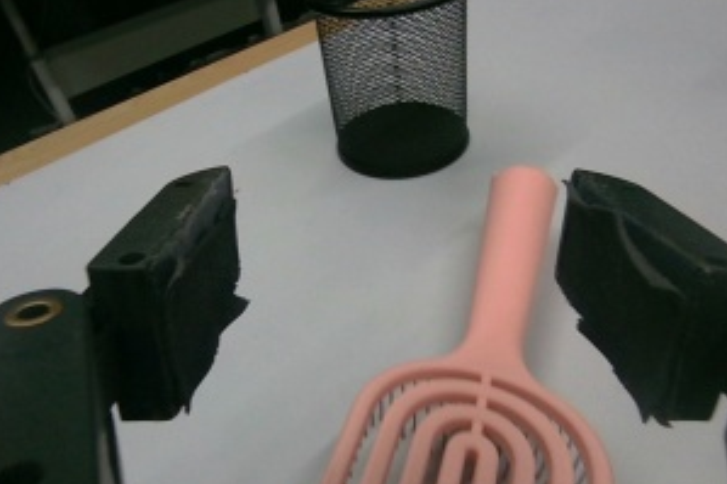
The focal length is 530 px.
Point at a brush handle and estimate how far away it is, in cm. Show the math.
Position in the image: (521, 207)
Edges: (479, 259), (539, 271)
Size in the image = sqrt((539 - 479)^2 + (271 - 259)^2) = 61 px
Physical size ≈ 2.4 cm
Distance = focal length * physical size / size in the image = 530 * 2.4 / 61 = 20.9 cm
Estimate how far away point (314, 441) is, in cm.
18.9
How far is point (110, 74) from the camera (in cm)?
160.8
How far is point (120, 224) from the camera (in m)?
0.31
